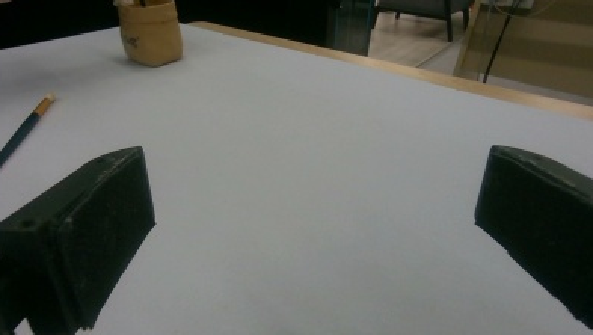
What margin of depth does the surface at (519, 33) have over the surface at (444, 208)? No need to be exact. Approximately 105 cm.
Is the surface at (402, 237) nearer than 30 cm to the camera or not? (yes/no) Yes.
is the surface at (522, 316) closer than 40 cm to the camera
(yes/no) Yes.
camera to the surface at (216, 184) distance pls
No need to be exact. Approximately 25 cm.
